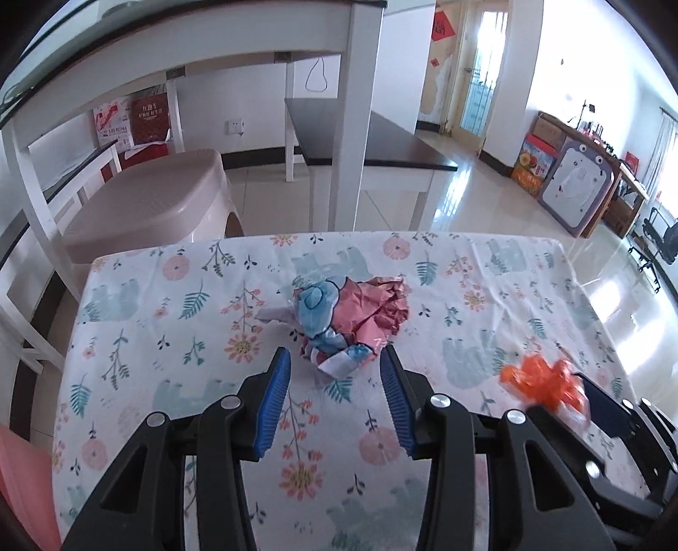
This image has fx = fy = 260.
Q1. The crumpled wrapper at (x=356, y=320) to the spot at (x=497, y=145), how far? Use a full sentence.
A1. The segment joining the crumpled wrapper at (x=356, y=320) and the spot at (x=497, y=145) has a length of 2.55 meters.

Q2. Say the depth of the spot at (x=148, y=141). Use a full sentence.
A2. The spot at (x=148, y=141) sits 0.94 meters from the camera.

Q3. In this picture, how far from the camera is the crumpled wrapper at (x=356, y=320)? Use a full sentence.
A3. From the viewpoint of this photo, the crumpled wrapper at (x=356, y=320) is 0.13 meters away.

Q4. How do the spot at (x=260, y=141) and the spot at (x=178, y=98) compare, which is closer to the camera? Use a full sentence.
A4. Of the spot at (x=178, y=98) and the spot at (x=260, y=141), the one nearer the lens is the spot at (x=178, y=98).

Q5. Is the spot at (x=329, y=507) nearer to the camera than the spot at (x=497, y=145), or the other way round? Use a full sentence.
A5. Depth-wise, of the spot at (x=497, y=145) and the spot at (x=329, y=507), the nearer is the spot at (x=329, y=507).

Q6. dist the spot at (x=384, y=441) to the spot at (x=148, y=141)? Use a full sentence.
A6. The straight-line distance between the spot at (x=384, y=441) and the spot at (x=148, y=141) is 1.56 meters.

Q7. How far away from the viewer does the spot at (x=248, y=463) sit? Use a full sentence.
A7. The range from the camera to the spot at (x=248, y=463) is 0.10 meters.

